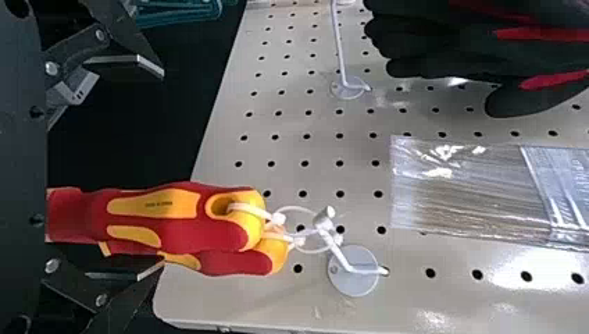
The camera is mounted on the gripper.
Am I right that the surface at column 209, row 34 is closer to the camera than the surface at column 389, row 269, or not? no
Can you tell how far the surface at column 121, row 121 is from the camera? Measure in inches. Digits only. 13.6
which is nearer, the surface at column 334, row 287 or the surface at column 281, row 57 surface at column 334, row 287
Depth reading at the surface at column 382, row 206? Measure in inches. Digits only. 8.9
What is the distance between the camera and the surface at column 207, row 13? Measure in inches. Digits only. 13.4
